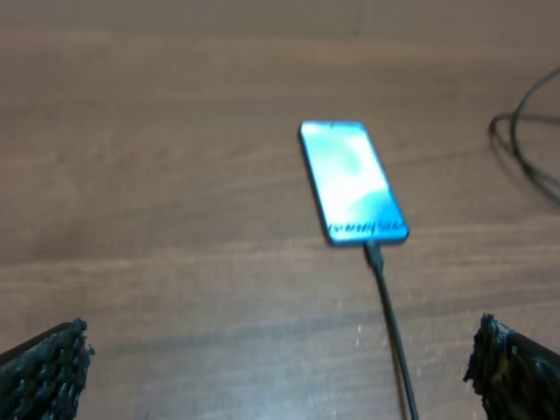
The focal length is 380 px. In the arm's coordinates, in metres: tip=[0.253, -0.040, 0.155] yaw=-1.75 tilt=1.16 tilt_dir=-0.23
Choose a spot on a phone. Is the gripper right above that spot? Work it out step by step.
Phone: pixel (358, 209)
Spot straight below the gripper: below the image
Error right in the image ≈ 0.104 m
Error up in the image ≈ 0.189 m
Image right, in the arm's axes = (cos(yaw), sin(yaw)) = (cos(-1.75), sin(-1.75)) = (-0.178, -0.984)
Image up, in the arm's axes = (-sin(yaw), cos(yaw)) = (0.984, -0.178)
Move = error right * image right + error up * image up = 0.104 * (-0.178, -0.984) + 0.189 * (0.984, -0.178) = (0.167, -0.136) m
Target = tip + move = (0.253, -0.040) + (0.167, -0.136) = (0.420, -0.176) m
Distance to move = sqrt(0.167^2 + (-0.136)^2) = 0.215 m
Lined up (within 0.02 m)? 0.215 >= 0.02, so no
